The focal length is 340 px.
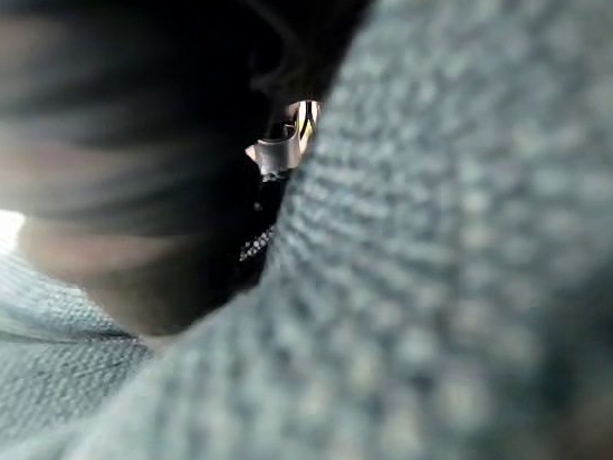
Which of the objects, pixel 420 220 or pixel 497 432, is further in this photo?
pixel 420 220

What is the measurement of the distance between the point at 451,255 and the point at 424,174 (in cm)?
1.8

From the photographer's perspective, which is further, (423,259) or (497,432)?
(423,259)

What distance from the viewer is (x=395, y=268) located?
0.068m

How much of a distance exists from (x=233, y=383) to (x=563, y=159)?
63 millimetres

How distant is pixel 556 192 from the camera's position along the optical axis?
0.185 feet

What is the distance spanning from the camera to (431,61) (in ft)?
0.233

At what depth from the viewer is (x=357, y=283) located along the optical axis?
0.230 feet

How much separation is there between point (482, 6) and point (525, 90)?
0.019 m

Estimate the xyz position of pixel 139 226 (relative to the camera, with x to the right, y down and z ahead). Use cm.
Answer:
(-3.4, -0.1, 6.9)

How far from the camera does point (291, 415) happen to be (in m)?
0.056

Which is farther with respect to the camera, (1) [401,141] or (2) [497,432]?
(1) [401,141]

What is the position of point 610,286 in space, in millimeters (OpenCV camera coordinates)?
(47, 9, 52)

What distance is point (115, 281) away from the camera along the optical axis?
2.77 inches

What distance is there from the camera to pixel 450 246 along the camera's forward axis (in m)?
0.065

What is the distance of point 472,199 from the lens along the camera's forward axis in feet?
0.209

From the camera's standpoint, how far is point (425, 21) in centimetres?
7.2

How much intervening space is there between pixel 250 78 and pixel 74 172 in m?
0.036

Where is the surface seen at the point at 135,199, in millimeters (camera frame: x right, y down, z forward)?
(-33, -6, 65)

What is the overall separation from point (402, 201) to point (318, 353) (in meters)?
0.035

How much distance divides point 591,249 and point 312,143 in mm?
49
